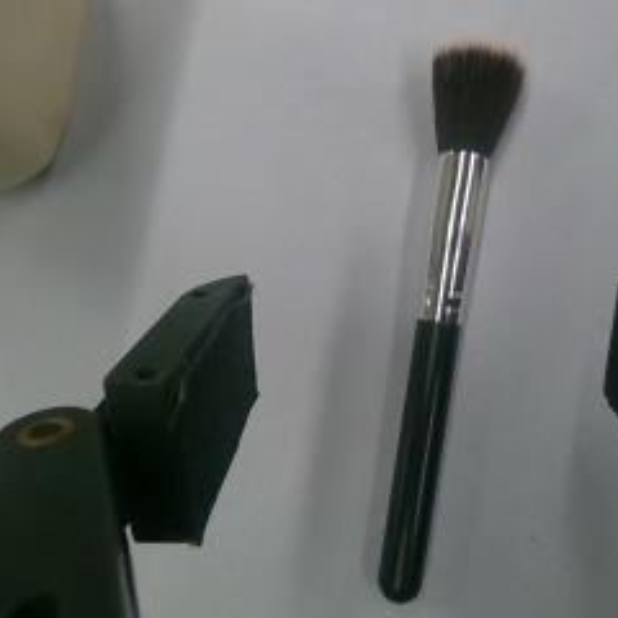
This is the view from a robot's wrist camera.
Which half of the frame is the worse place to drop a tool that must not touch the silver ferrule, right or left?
right
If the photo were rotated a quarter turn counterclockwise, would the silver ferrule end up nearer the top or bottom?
top
